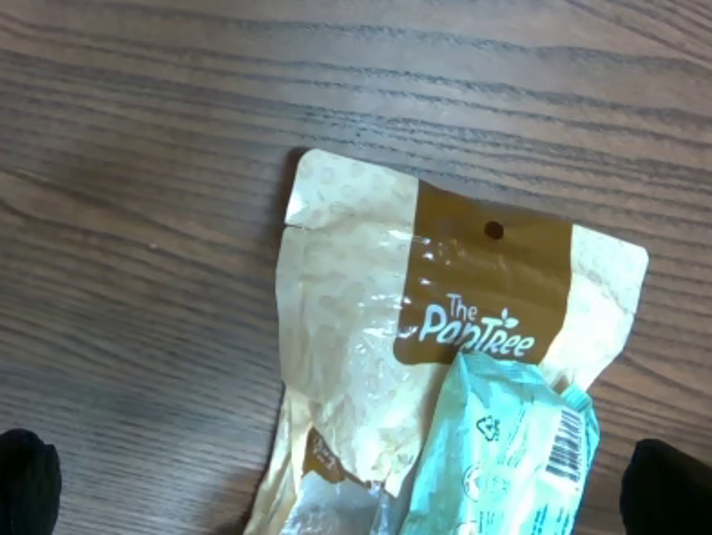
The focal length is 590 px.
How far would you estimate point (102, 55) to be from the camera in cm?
19.9

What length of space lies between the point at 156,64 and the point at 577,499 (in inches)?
8.55

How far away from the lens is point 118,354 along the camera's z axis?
224 mm

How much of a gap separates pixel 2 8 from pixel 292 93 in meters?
0.101

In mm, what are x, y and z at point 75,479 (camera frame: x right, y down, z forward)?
(-113, 85, 232)

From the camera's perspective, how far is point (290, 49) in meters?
0.209

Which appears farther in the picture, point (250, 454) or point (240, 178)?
point (250, 454)

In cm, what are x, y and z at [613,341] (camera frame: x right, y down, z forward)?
(10.4, 3.0, 24.1)

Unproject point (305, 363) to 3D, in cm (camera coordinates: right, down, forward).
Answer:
(-1.7, 3.3, 20.2)

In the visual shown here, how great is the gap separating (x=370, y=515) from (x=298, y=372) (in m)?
0.063

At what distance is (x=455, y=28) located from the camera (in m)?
0.217

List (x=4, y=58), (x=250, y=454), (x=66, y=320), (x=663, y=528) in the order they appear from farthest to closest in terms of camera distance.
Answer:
1. (x=250, y=454)
2. (x=66, y=320)
3. (x=4, y=58)
4. (x=663, y=528)

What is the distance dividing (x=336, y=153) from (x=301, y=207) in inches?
1.27

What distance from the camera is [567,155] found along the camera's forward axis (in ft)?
0.772

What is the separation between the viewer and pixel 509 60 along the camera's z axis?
223 mm

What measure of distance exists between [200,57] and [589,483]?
247mm

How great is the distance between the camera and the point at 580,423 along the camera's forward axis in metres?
0.223

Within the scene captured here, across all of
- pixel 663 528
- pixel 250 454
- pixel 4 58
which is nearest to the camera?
pixel 663 528

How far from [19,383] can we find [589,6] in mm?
260

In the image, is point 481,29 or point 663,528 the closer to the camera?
point 663,528

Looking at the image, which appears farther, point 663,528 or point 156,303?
point 156,303

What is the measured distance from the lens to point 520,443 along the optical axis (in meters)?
0.207

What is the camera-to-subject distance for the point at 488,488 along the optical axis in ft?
0.656
